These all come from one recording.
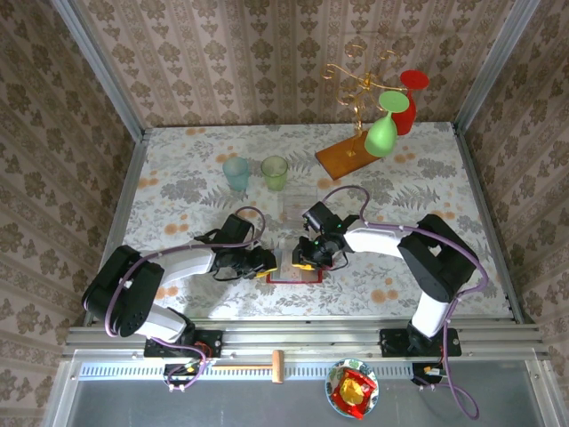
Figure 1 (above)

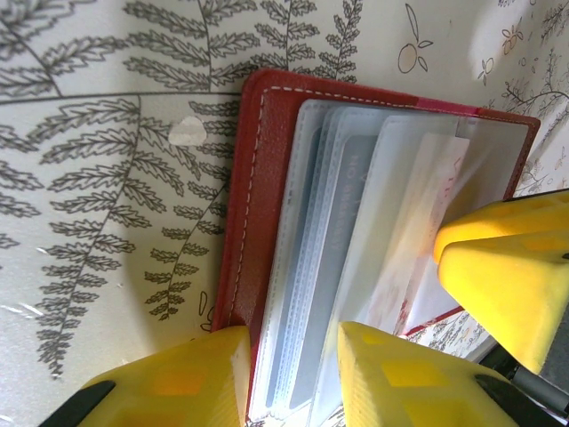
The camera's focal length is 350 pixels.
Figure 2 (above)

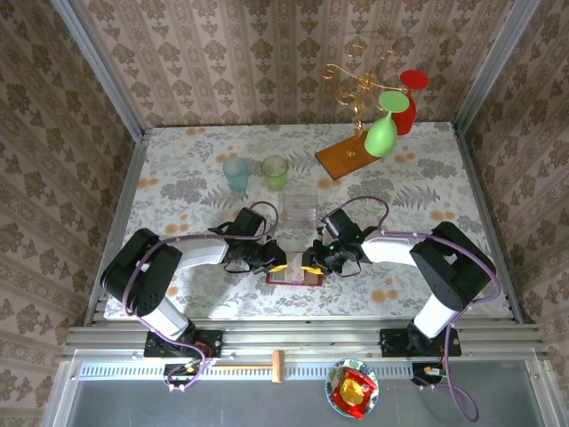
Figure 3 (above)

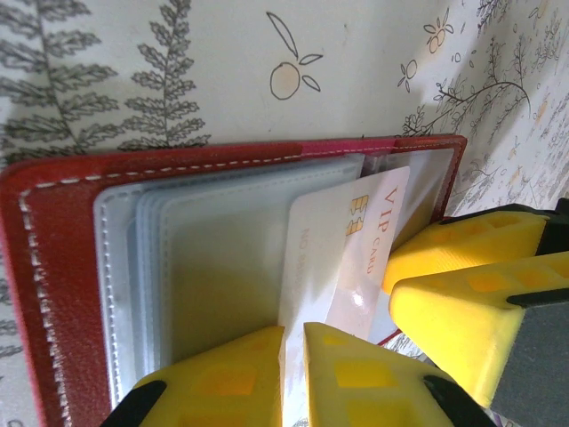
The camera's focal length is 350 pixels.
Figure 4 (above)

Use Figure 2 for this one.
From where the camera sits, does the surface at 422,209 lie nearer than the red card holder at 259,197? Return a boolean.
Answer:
false
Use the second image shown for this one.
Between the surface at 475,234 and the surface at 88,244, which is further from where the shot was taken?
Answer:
the surface at 475,234
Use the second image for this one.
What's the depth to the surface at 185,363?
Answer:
about 2.8 in
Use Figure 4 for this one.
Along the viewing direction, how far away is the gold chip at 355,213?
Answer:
about 4.1 in
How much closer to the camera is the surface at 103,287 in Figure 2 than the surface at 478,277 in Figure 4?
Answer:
1.6 in
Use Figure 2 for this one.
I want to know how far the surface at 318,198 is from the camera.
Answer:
about 3.2 in
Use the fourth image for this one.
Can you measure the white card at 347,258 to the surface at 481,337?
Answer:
about 1.7 in
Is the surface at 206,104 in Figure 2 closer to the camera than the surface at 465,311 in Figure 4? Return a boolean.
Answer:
true
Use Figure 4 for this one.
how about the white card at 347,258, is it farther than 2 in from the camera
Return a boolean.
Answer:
true
